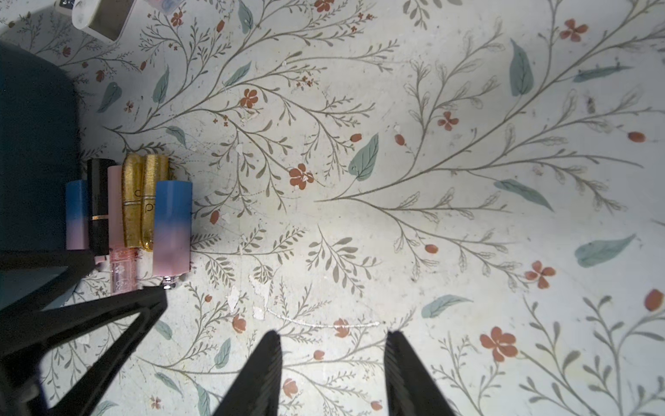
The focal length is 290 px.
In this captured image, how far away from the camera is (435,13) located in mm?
192

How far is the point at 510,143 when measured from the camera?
18.1cm

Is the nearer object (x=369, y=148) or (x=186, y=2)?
(x=369, y=148)

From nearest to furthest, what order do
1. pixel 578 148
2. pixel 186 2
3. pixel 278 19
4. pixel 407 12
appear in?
pixel 578 148, pixel 407 12, pixel 278 19, pixel 186 2

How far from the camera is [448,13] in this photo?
19.0 centimetres

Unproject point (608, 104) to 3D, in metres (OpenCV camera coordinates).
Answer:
(0.165, -0.058, 0.166)

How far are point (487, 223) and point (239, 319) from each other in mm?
191

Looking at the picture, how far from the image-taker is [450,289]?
0.191m

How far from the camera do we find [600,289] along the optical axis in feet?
0.553

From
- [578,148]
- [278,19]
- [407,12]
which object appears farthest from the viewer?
[278,19]

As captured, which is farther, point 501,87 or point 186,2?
point 186,2

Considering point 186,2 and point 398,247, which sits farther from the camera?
point 186,2

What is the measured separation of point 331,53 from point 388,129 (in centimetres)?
7.2

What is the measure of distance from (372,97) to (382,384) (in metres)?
0.184

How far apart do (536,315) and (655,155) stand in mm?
108

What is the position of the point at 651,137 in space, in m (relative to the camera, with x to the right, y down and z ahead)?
(0.183, -0.038, 0.161)

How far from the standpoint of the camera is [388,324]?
0.202 metres

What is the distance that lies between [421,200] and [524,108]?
0.084 m

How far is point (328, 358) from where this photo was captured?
214 mm

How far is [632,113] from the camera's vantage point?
163 millimetres

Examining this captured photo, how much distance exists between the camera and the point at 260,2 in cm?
23.0

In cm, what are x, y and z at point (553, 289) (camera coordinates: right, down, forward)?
(13.2, 4.5, 17.5)

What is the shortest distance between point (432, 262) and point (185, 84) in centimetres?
24.3
